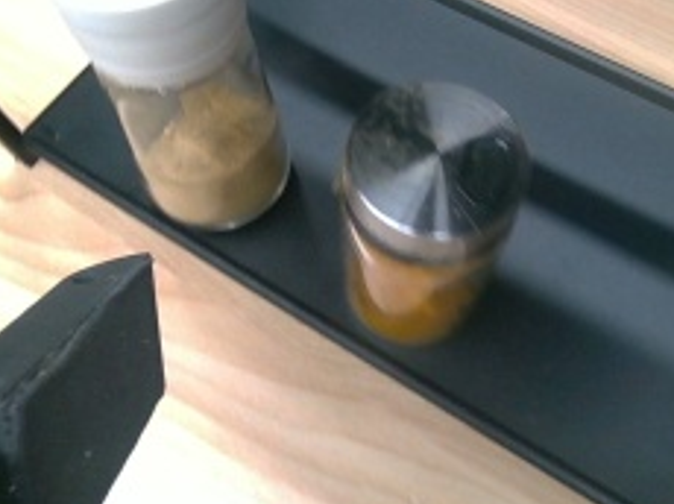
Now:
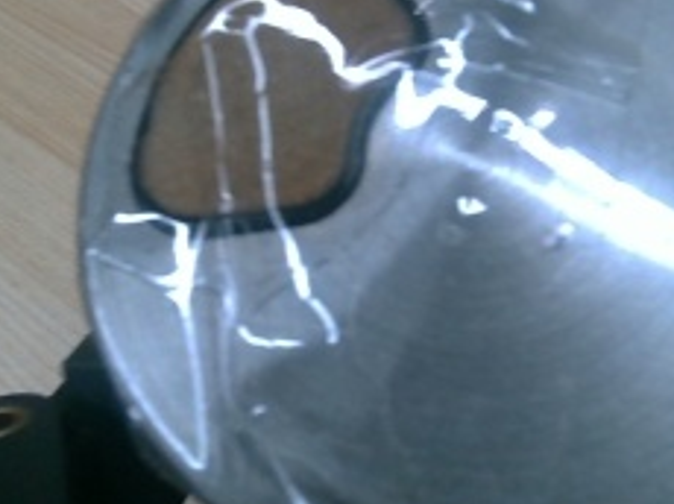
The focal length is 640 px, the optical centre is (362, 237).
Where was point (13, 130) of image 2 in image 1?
out of view
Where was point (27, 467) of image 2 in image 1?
on the gripper
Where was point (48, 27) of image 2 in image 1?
out of view
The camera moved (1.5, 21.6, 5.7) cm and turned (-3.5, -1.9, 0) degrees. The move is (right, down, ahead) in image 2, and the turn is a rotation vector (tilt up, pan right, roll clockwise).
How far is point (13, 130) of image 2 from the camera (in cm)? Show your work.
Match in image 1: out of view, so can't triangulate
Depth by eye ≈ 16.1 cm
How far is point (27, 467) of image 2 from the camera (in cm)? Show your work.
Match in image 1: it moves with the camera, so can't triangulate
Depth by eye ≈ 6.2 cm
